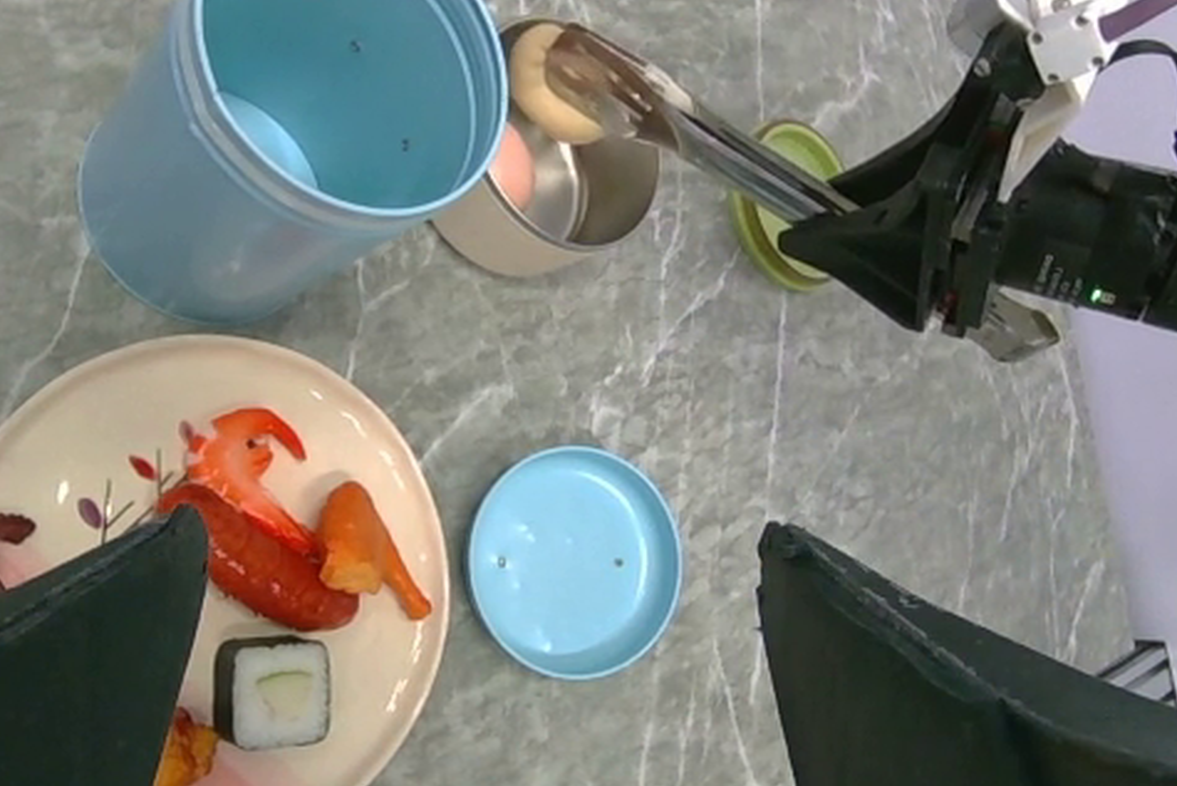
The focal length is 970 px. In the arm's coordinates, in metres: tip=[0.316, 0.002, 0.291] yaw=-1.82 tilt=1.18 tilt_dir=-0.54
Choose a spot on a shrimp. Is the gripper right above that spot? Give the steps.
Shrimp: at (231, 457)
Going straight down, the gripper lands at: (97, 586)
Error right in the picture ≈ 0.042 m
Error up in the picture ≈ 0.053 m
Picture right, in the arm's axes = (cos(yaw), sin(yaw)) = (cos(-1.82), sin(-1.82)) = (-0.247, -0.969)
Picture up, in the arm's axes = (-sin(yaw), cos(yaw)) = (0.969, -0.247)
Move = error right × picture right + error up × picture up = 0.042 × (-0.247, -0.969) + 0.053 × (0.969, -0.247) = (0.041, -0.054) m
New position = tip + move = (0.316, 0.002) + (0.041, -0.054) = (0.357, -0.052) m
Distance to move = √(0.041² + (-0.054)²) = 0.068 m
Lined up (within 0.02 m)? 0.068 ≥ 0.02, so no
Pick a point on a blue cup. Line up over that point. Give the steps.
Blue cup: at (313, 102)
Going straight down, the gripper lands at: (97, 586)
Error right in the picture ≈ 0.057 m
Error up in the picture ≈ 0.202 m
Picture right, in the arm's axes = (cos(yaw), sin(yaw)) = (cos(-1.82), sin(-1.82)) = (-0.247, -0.969)
Picture up, in the arm's axes = (-sin(yaw), cos(yaw)) = (0.969, -0.247)
Move = error right × picture right + error up × picture up = 0.057 × (-0.247, -0.969) + 0.202 × (0.969, -0.247) = (0.182, -0.105) m
New position = tip + move = (0.316, 0.002) + (0.182, -0.105) = (0.498, -0.103) m
Distance to move = √(0.182² + (-0.105)²) = 0.210 m
Lined up before moving (within 0.02 m)? 0.210 ≥ 0.02, so no
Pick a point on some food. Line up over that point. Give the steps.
Food: at (268, 680)
Going straight down, the gripper lands at: (97, 586)
Error right in the picture ≈ 0.061 m
Error up in the picture ≈ -0.035 m
Picture right, in the arm's axes = (cos(yaw), sin(yaw)) = (cos(-1.82), sin(-1.82)) = (-0.247, -0.969)
Picture up, in the arm's axes = (-sin(yaw), cos(yaw)) = (0.969, -0.247)
Move = error right × picture right + error up × picture up = 0.061 × (-0.247, -0.969) + (-0.035) × (0.969, -0.247) = (-0.049, -0.050) m
New position = tip + move = (0.316, 0.002) + (-0.049, -0.050) = (0.267, -0.048) m
Distance to move = √((-0.049)² + (-0.050)²) = 0.070 m
Lined up before moving (within 0.02 m)? 0.070 ≥ 0.02, so no
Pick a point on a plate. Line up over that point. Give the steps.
Plate: at (573, 554)
Going straight down, the gripper lands at: (97, 586)
Error right in the picture ≈ 0.224 m
Error up in the picture ≈ 0.024 m
Picture right, in the arm's axes = (cos(yaw), sin(yaw)) = (cos(-1.82), sin(-1.82)) = (-0.247, -0.969)
Picture up, in the arm's axes = (-sin(yaw), cos(yaw)) = (0.969, -0.247)
Move = error right × picture right + error up × picture up = 0.224 × (-0.247, -0.969) + 0.024 × (0.969, -0.247) = (-0.032, -0.223) m
New position = tip + move = (0.316, 0.002) + (-0.032, -0.223) = (0.284, -0.221) m
Distance to move = √((-0.032)² + (-0.223)²) = 0.225 m
Lined up before moving (within 0.02 m)? 0.225 ≥ 0.02, so no
